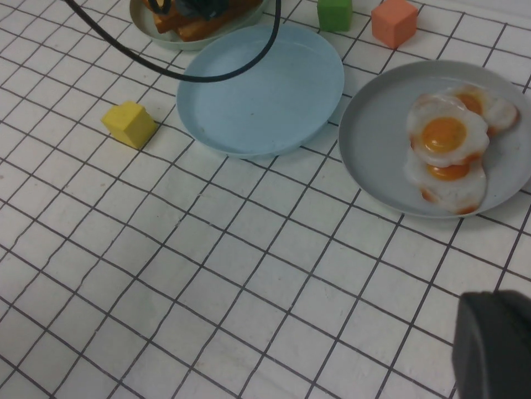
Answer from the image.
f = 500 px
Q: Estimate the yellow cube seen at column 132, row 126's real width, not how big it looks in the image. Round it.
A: 5 centimetres
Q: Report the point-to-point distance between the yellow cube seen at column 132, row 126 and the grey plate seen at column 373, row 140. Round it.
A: 26 centimetres
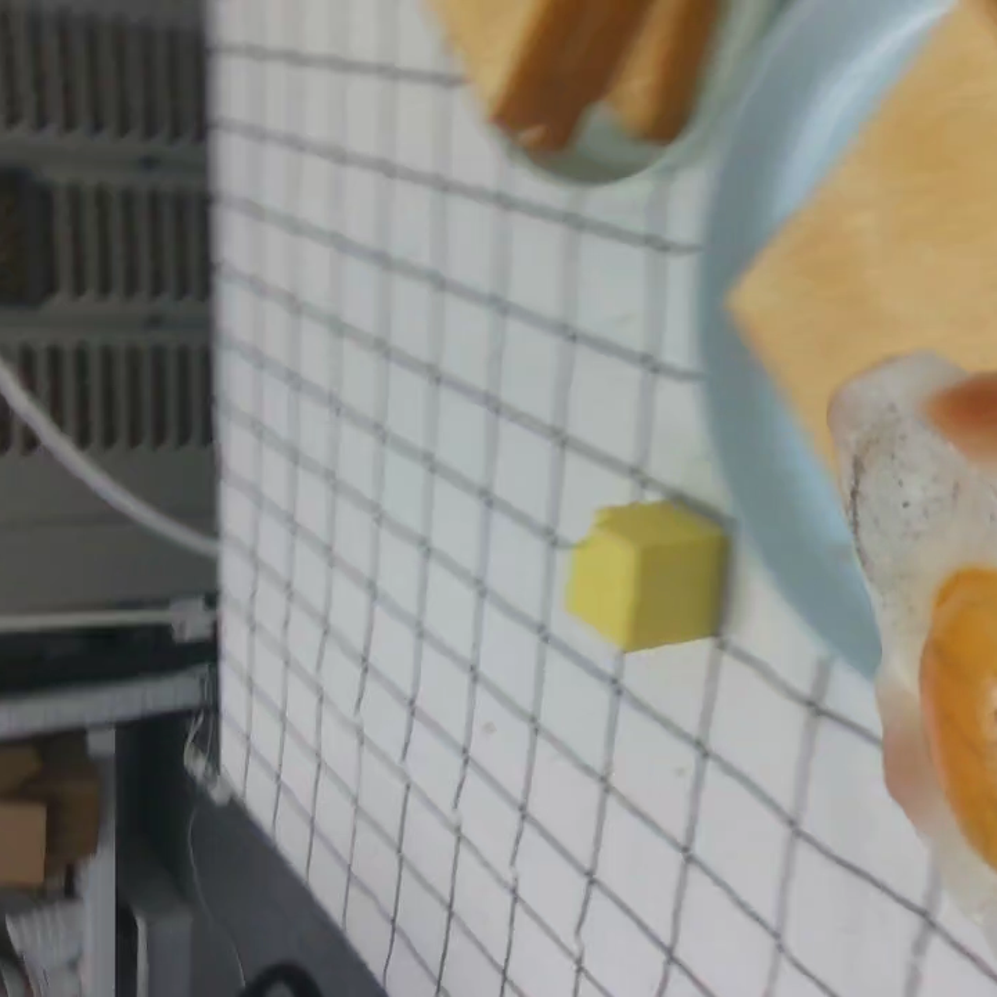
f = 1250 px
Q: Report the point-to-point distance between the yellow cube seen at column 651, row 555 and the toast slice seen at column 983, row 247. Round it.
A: 14 centimetres
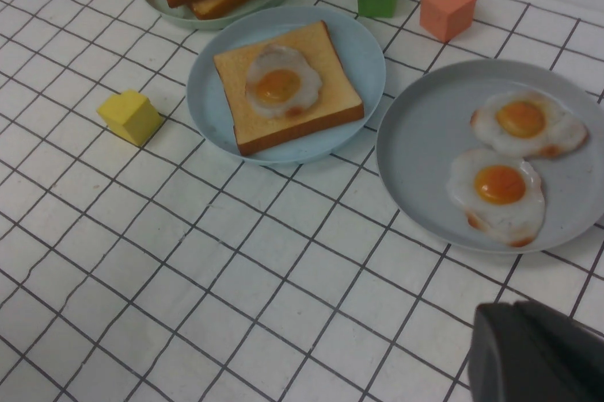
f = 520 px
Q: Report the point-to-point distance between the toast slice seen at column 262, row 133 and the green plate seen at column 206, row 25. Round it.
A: 17 centimetres
